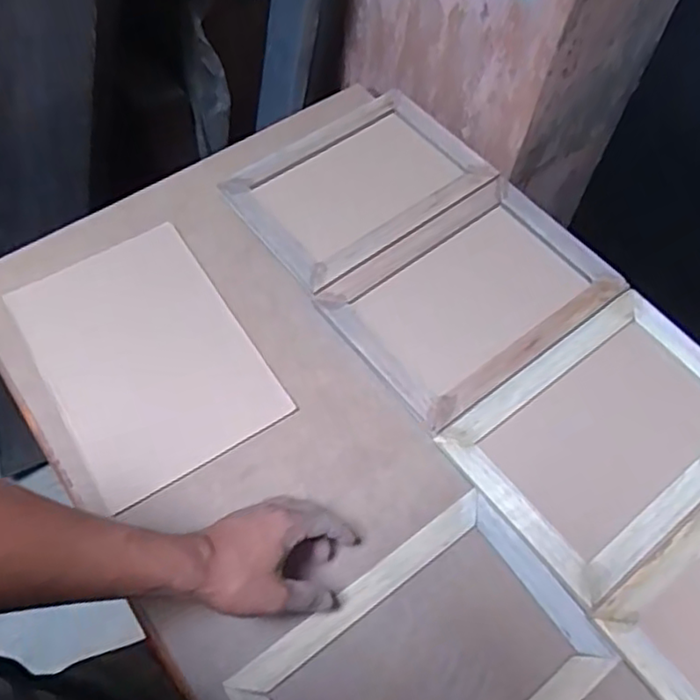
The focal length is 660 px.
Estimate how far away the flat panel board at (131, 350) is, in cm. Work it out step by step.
Opposite edges: (94, 254), (203, 465)
Actual span ≈ 25.7 cm
Span in pixels = √((203 - 94)² + (465 - 254)²) = 237 px
Distance = focal length · actual span / span in pixels = 660 · 25.7 / 237 = 71.6 cm
